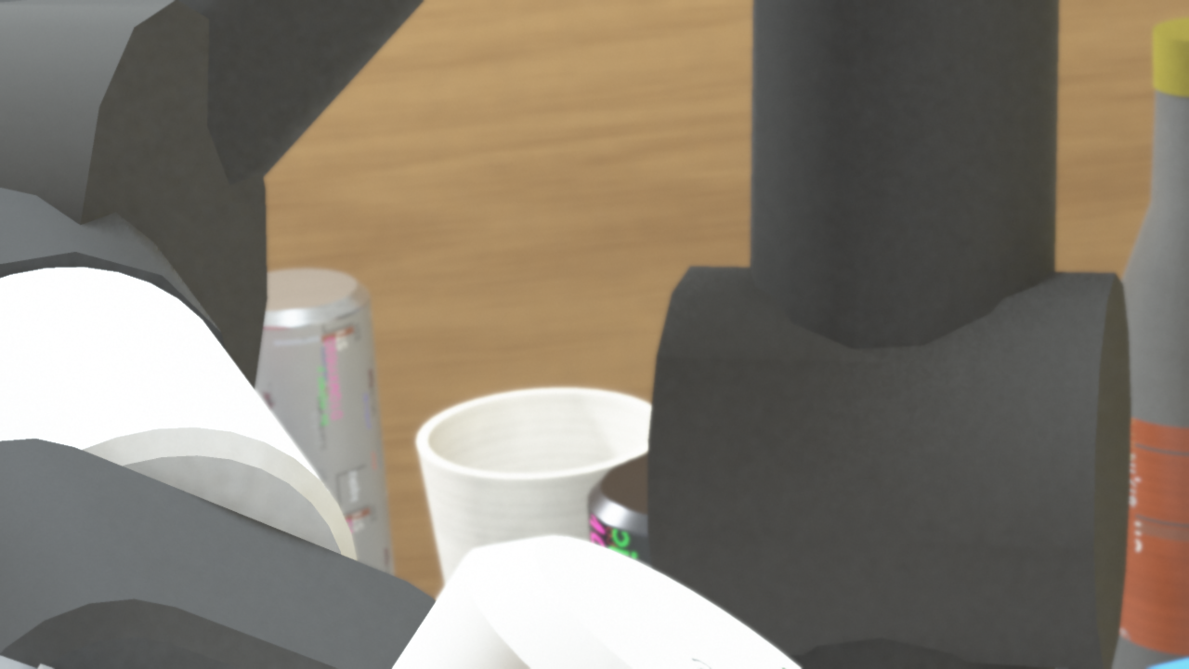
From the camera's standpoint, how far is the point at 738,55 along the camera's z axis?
1.490 meters

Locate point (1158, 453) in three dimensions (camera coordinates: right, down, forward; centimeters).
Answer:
(17.1, 3.6, 102.6)

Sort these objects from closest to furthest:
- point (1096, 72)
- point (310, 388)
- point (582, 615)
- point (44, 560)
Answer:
point (582, 615) < point (44, 560) < point (310, 388) < point (1096, 72)

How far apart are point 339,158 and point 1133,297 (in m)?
0.540

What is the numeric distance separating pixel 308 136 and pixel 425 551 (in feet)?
0.669

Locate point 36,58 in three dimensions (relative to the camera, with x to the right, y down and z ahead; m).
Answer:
(-0.092, -0.046, 0.558)

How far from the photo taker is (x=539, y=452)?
1100 mm

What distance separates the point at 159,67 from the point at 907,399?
0.223 metres

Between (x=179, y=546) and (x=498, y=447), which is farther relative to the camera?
(x=498, y=447)

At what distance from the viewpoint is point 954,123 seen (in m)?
0.738

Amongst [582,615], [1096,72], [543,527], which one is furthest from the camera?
[1096,72]

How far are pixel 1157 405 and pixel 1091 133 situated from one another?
515mm

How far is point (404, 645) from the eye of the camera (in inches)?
18.74

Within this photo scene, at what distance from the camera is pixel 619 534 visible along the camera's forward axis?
96.5 centimetres

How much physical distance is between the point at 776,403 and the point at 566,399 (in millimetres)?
359

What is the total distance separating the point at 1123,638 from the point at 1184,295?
0.118m

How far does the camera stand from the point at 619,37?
58.32 inches

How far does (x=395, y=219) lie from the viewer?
1496mm

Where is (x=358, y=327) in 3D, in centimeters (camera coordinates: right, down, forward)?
(-7.9, -0.2, 112.9)

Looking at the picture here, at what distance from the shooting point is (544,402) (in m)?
1.096

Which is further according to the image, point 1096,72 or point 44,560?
point 1096,72

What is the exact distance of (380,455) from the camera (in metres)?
1.152
